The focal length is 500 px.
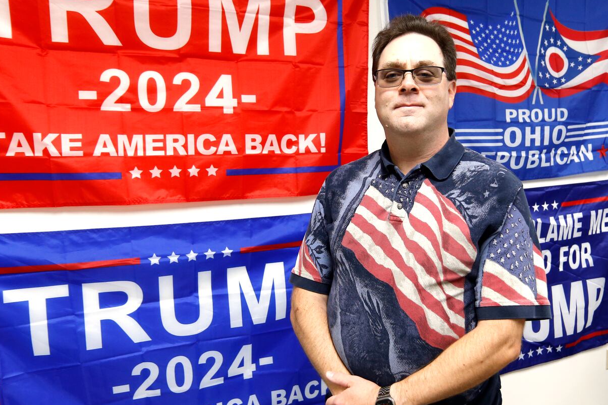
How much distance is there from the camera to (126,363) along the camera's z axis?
157cm

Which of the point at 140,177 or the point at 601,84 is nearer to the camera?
the point at 140,177

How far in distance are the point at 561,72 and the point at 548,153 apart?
0.35m

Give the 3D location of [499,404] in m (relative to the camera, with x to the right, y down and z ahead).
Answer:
(0.46, 0.48, 1.18)

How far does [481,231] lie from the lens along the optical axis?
100cm

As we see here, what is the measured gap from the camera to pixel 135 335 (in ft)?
5.15

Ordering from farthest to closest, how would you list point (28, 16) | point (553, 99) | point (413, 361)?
1. point (553, 99)
2. point (28, 16)
3. point (413, 361)

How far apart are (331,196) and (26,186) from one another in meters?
0.85

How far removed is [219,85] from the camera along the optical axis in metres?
1.59

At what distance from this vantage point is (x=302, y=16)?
1.67 metres

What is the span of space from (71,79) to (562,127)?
1.92 m

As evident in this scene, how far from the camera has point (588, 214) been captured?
7.45 ft

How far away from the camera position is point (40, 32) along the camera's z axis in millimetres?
1397

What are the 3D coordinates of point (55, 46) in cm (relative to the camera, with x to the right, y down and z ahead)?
(-68, -43, 141)

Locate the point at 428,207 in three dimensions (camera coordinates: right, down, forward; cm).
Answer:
(26, 1, 105)

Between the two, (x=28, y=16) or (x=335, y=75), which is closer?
(x=28, y=16)

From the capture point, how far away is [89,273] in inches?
59.4

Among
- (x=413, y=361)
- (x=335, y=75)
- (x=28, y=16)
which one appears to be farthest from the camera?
(x=335, y=75)

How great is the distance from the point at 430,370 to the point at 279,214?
2.92ft

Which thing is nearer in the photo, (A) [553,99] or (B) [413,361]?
(B) [413,361]

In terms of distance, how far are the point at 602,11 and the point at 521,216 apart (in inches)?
68.7

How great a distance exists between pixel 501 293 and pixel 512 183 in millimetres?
227

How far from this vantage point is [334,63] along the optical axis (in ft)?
5.67
